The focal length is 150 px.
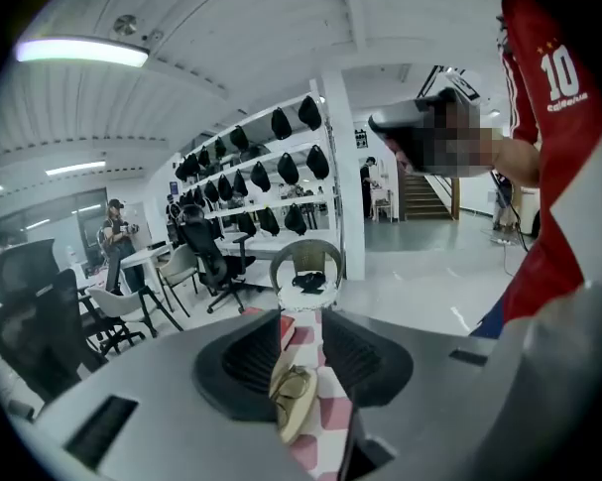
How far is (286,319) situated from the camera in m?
0.38

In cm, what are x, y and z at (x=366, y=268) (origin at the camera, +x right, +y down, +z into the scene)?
(82.1, 35.1, 177.4)

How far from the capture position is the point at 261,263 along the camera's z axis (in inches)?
84.52

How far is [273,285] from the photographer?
41.38 inches

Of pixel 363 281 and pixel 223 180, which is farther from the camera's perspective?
pixel 363 281

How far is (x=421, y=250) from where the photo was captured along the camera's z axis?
1478 millimetres

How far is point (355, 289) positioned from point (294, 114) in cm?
186.6

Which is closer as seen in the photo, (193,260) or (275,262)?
(275,262)

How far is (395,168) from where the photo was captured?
2.79 metres

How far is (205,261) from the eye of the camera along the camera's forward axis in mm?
1277

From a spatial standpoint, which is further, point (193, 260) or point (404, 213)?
point (404, 213)

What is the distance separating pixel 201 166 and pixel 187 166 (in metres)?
0.20

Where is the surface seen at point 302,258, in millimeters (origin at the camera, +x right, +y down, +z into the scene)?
(17, 150, 1246)

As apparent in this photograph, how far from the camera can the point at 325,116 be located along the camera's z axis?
1313 millimetres

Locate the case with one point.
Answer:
[296,402]

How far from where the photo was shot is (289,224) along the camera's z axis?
119.4cm

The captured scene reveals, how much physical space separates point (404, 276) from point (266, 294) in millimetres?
1616

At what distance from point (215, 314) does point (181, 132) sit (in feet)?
10.90
